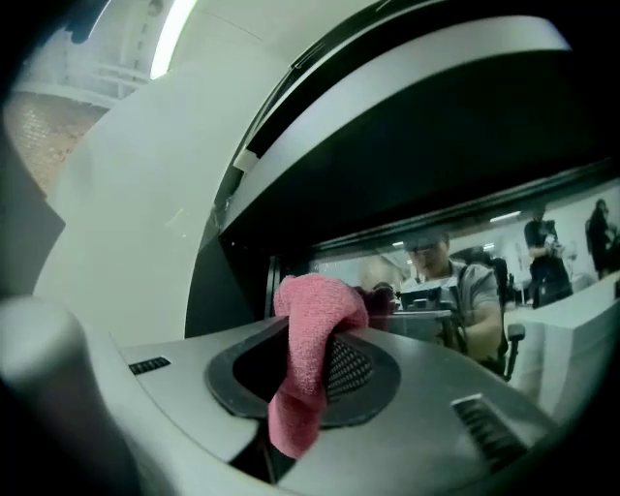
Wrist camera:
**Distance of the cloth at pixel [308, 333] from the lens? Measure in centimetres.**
8cm

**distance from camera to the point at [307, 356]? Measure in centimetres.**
8cm

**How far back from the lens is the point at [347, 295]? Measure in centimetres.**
9cm

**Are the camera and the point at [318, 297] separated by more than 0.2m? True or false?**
False

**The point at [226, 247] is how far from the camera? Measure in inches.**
7in

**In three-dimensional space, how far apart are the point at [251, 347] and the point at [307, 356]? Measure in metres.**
0.04m

